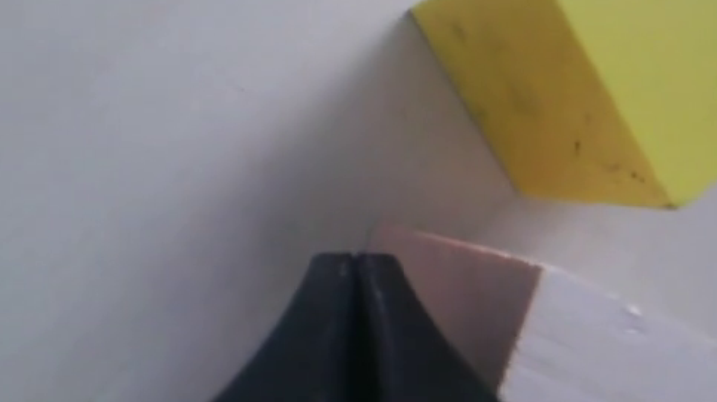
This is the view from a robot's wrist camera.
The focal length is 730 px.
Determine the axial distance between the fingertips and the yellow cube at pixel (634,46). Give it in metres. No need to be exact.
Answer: 0.04m in the pointing direction.
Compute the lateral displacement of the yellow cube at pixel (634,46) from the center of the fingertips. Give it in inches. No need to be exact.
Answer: From here, 2in right.
